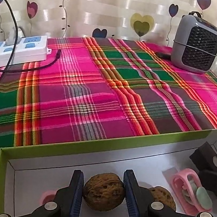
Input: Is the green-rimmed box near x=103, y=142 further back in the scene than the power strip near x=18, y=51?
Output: no
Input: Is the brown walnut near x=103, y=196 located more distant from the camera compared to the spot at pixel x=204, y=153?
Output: no
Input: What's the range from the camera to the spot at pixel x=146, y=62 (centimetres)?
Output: 32.9 centimetres
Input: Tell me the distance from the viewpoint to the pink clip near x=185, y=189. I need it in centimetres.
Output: 11.8 centimetres
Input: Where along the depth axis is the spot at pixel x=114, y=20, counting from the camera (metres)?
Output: 0.408 metres
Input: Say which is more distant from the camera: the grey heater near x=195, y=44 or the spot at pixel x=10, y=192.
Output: the grey heater near x=195, y=44
